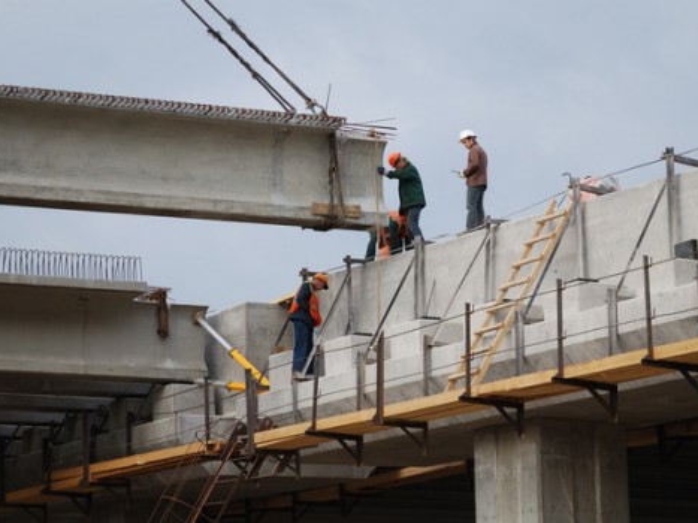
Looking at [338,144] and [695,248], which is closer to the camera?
[695,248]

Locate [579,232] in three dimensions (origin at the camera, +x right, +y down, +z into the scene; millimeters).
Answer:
(2854, -361, 23253)

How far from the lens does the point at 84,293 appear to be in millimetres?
28636

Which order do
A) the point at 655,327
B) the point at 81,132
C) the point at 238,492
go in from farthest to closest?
the point at 238,492
the point at 81,132
the point at 655,327

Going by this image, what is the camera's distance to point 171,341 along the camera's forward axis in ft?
98.4

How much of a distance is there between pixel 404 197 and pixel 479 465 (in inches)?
214

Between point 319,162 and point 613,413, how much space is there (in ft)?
26.6

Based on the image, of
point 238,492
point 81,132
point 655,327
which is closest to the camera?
point 655,327

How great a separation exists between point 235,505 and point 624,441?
13.0 metres

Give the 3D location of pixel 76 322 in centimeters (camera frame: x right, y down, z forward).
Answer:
(-421, 94, 2903)

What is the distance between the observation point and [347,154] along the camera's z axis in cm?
2775

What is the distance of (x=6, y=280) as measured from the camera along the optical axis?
90.7ft

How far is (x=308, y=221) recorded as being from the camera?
89.7ft

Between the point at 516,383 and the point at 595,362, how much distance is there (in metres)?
1.31

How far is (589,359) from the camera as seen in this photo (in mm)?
21222

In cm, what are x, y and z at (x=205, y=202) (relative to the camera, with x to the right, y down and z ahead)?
(-205, -84, 2678)

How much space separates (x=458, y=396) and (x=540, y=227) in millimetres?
3041

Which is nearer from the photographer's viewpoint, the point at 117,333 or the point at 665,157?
the point at 665,157

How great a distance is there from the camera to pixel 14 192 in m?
25.8

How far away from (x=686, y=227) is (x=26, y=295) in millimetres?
11001

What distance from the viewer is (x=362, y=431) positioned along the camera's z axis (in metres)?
24.2

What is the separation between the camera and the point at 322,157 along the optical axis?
2762cm

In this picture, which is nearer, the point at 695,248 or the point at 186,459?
the point at 695,248
